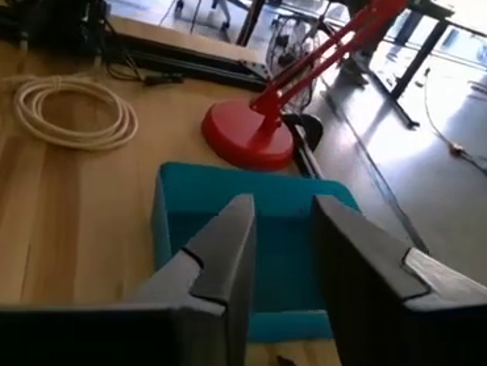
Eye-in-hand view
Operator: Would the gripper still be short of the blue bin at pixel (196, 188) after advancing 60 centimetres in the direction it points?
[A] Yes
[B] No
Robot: B
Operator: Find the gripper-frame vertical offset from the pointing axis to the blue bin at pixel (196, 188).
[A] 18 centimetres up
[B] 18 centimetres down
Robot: B
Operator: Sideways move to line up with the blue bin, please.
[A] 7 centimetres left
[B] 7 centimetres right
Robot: A
